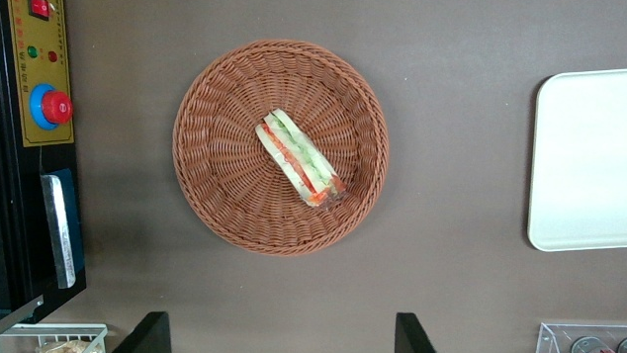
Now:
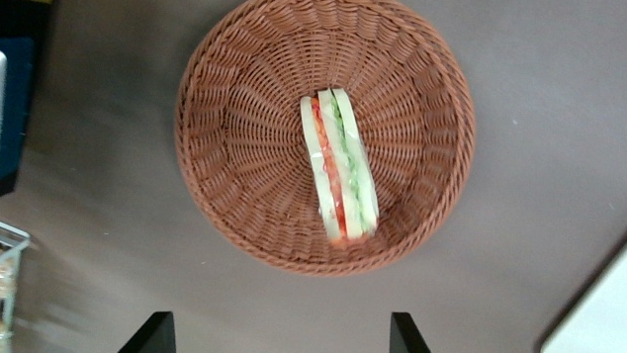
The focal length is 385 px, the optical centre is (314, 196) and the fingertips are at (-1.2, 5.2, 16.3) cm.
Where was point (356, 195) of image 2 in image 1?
[311, 165]
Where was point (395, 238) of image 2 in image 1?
[363, 194]
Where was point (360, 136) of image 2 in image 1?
[304, 133]
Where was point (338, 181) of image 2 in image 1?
[297, 163]
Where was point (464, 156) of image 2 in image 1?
[376, 113]
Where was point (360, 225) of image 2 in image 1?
[322, 181]
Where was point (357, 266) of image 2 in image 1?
[347, 226]
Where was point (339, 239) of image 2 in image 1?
[313, 197]
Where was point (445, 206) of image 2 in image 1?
[383, 153]
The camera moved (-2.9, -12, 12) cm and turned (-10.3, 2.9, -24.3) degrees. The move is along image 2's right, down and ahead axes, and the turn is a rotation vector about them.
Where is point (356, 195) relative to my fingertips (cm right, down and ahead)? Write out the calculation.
In image 1: (311, 165)
Lens distortion: small
Without the rotation = (311, 165) rotated by (10.3, -2.9, 24.3) degrees = (320, 93)
Shift in y = 93 − 195 = -102 px
Pixels from centre = 93 − 196 = -103 px
Depth = (focal length × move down − pixels from centre × move ahead) / shift = (385 × (-12) − (-103) × 12) / (-102) = (-4620 − (-1236)) / (-102) = -3384 / (-102) = 33.2 cm
Right of the camera = (x − centre x) × depth / focal length = (356 − 314) × 33.2 / 385 = 3.6 cm
Down from the camera = (y − centre y) × depth / focal length = (195 − 196) × 33.2 / 385 = -0.1 cm
Offset = (right, down, depth) − fingertips = (3.6, -0.1, 33.2) − (-1.2, 5.2, 16.3) = (4.8, -5.3, 16.9) cm
Would closing now pinch that exact spot? no
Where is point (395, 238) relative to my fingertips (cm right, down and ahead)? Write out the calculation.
In image 1: (363, 194)
Lens distortion: small
Without the rotation = (363, 194) rotated by (10.3, -2.9, 24.3) degrees = (355, 143)
Shift in y = 143 − 238 = -95 px
Pixels from centre = 143 − 196 = -53 px
Depth = (focal length × move down − pixels from centre × move ahead) / shift = (385 × (-12) − (-53) × 12) / (-95) = (-4620 − (-636)) / (-95) = -3984 / (-95) = 41.9 cm
Right of the camera = (x − centre x) × depth / focal length = (395 − 314) × 41.9 / 385 = 8.8 cm
Down from the camera = (y − centre y) × depth / focal length = (238 − 196) × 41.9 / 385 = 4.6 cm
Offset = (right, down, depth) − fingertips = (8.8, 4.6, 41.9) − (-1.2, 5.2, 16.3) = (10.0, -0.6, 25.6) cm
Would closing now pinch that exact spot? no
